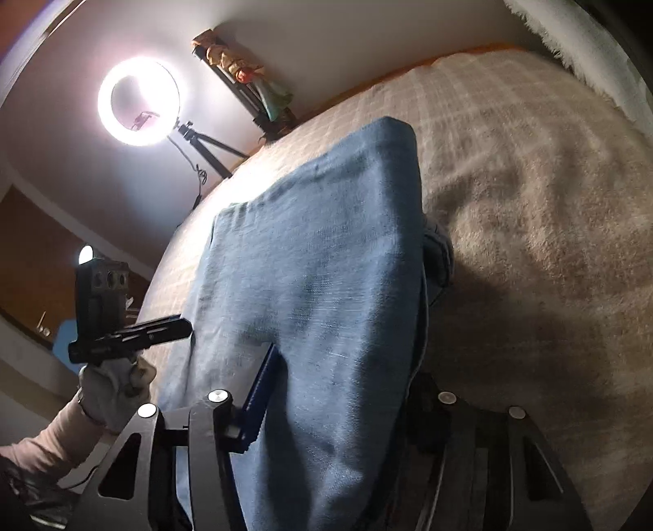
- Taking the pants at <327, 286> as the reference, how far behind it is the leaning rack at <245, 82> in depth? Reply in plain English.
- The offset in depth of the leaning rack at <245, 82> relative to the pants at <327, 286> is 25.6cm.
- Please report the distance between the lens and the tripod at <209, 156>. Reply in plain English.
- The distance from the camera to the tripod at <209, 156> comes out to 51.4cm.
- I want to know how far the spot at <182, 282> is from the camera. Reply in plain English.
- The camera is separated from the spot at <182, 282> by 39.1cm.
- How far into the scene is the spot at <277, 88>, counting from the camera? Reply in plain English.
- The range from the camera to the spot at <277, 88> is 38.4cm.
- For this image, determine the depth of the spot at <232, 286>. Reply in plain English.
- From the lens, the spot at <232, 286> is about 15.6cm away.
- Which sits further from the lens, the spot at <354, 89> or the spot at <204, 293>? Reply in plain English.
- Of the spot at <204, 293> and the spot at <354, 89>, the one with the larger depth is the spot at <354, 89>.
- Is the spot at <147, 342> located more distant from the camera compared to the spot at <454, 466>?
- Yes
- What's the as-the-crow-flies distance from the spot at <277, 88> to the tripod at <209, 156>? Reply in plain English.
- Straight-line distance, the spot at <277, 88> to the tripod at <209, 156>: 24.1cm.
